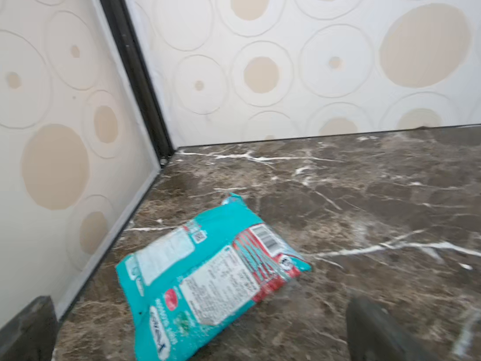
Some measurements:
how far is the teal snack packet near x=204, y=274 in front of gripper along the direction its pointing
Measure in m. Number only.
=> 0.132
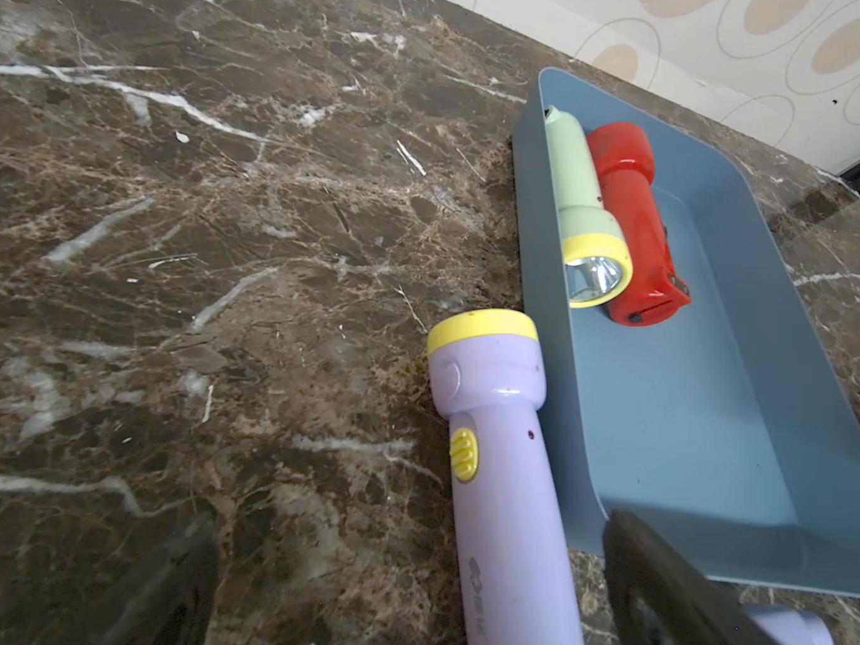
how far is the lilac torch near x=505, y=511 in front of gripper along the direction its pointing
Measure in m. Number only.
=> 0.031
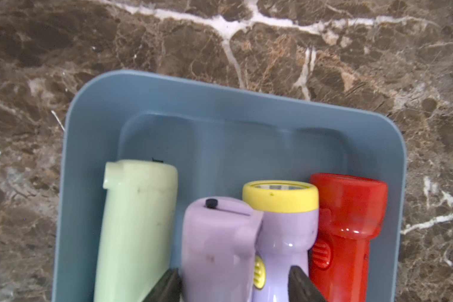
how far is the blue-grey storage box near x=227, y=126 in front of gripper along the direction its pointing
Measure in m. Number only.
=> 0.075
